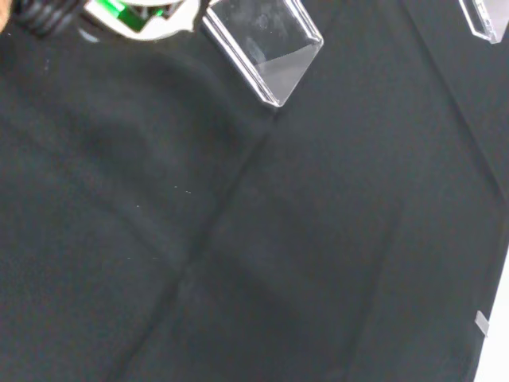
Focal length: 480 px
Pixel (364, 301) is 0 millimetres above the tabletop.
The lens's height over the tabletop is 299 millimetres.
